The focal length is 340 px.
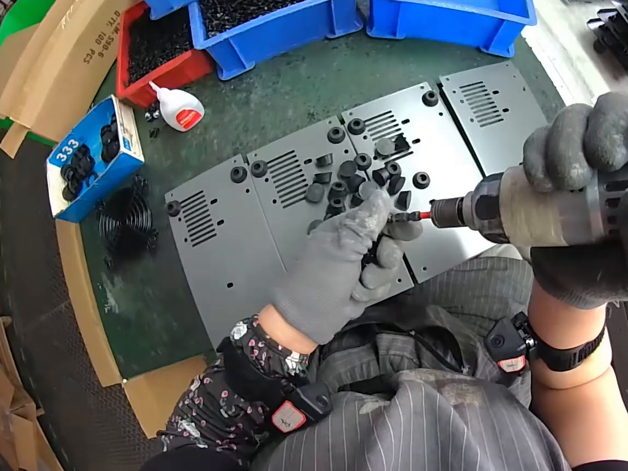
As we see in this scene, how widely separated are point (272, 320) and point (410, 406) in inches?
4.81

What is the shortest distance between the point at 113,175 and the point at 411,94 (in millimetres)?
374

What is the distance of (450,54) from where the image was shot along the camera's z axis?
353 mm

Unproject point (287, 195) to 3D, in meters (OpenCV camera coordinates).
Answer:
(-0.029, -0.042, 0.356)

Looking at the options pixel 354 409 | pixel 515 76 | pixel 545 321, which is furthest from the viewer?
pixel 515 76

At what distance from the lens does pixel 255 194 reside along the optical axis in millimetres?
362

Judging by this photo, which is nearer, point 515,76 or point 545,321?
point 545,321

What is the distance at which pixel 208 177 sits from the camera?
0.375m

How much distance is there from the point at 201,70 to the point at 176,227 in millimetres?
213

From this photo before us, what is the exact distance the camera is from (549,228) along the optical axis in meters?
0.122

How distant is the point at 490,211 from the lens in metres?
0.148

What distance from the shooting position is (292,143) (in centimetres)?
36.2

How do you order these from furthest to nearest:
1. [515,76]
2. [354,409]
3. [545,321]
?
[515,76]
[354,409]
[545,321]

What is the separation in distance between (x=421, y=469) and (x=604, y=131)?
0.239 meters

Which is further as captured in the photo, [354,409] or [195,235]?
[195,235]

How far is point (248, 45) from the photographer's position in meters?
0.345

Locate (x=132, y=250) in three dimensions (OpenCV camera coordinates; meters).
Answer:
(-0.238, 0.018, 0.392)

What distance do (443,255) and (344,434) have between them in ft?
0.658

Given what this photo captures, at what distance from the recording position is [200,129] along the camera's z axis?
1.299 feet

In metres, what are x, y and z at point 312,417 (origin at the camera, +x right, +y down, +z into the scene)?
(-0.006, 0.148, 0.247)

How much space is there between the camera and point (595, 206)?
10.1cm

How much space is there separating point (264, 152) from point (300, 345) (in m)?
0.213
